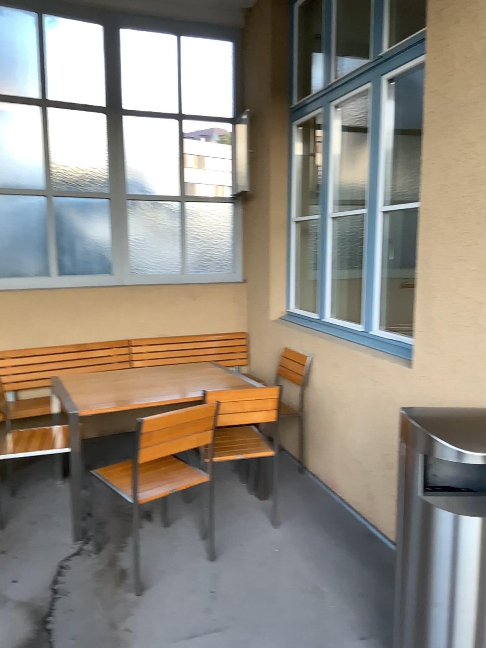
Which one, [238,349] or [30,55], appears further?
[238,349]

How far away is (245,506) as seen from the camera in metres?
3.32

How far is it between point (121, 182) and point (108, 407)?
2368 millimetres

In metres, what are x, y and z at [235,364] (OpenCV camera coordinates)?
(-0.06, 0.43, 4.91)

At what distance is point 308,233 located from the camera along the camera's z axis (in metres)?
4.53

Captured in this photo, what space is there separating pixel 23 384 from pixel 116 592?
7.17ft

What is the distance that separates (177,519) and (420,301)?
1.85 meters

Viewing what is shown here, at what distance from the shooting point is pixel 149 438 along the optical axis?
7.97 ft

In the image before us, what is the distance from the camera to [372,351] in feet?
10.1

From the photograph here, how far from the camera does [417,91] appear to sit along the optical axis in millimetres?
3072

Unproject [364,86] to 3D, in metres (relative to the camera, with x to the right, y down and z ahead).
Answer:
(0.74, -1.39, 3.25)

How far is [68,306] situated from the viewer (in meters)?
4.41

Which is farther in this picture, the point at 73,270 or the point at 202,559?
the point at 73,270

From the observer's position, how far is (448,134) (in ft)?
7.65

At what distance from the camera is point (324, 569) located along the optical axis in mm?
2662

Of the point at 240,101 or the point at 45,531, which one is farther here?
the point at 240,101

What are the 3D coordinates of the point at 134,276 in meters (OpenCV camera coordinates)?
(-0.96, -0.36, 4.77)

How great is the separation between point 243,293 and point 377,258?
1894 mm

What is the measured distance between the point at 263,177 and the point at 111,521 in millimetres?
2886

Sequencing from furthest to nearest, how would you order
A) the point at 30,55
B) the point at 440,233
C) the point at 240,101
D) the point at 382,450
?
1. the point at 240,101
2. the point at 30,55
3. the point at 382,450
4. the point at 440,233

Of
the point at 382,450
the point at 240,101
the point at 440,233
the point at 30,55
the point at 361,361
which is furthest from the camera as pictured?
the point at 240,101

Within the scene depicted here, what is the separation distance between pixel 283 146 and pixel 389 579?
318 cm

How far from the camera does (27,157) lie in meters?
4.27
